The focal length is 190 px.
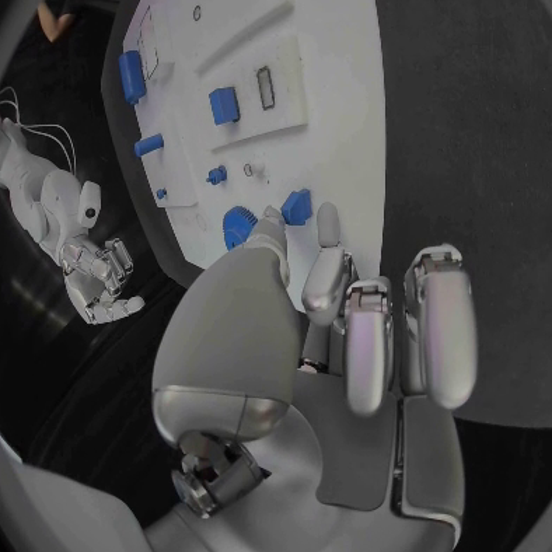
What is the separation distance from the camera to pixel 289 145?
0.426 ft

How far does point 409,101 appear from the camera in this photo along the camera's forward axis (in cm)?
7.2

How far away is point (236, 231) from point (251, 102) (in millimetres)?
102

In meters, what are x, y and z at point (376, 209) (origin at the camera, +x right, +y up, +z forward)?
(0.068, 0.036, 0.116)

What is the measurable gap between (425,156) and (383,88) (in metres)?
0.041

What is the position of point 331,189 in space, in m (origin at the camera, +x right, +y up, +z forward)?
(0.039, 0.050, 0.129)

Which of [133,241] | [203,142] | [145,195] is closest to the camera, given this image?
[203,142]

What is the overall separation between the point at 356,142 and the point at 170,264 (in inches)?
19.74

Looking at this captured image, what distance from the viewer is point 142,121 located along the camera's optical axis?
0.775ft

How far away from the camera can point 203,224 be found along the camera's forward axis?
0.861 feet

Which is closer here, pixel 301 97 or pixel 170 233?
pixel 301 97

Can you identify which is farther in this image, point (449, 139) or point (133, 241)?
point (133, 241)

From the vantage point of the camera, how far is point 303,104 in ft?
0.343

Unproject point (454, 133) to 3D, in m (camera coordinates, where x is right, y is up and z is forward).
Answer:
(0.099, 0.064, 0.065)

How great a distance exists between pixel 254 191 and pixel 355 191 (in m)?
0.095

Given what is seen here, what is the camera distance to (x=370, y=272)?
14.3 centimetres

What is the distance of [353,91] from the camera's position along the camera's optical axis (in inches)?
3.39

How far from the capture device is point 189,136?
0.614ft

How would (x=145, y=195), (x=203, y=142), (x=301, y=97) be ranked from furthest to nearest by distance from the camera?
(x=145, y=195), (x=203, y=142), (x=301, y=97)

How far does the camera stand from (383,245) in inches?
5.05

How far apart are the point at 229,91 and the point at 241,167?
5.9cm

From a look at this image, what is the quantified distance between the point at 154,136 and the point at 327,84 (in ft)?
0.724

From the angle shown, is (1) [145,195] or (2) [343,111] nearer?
(2) [343,111]
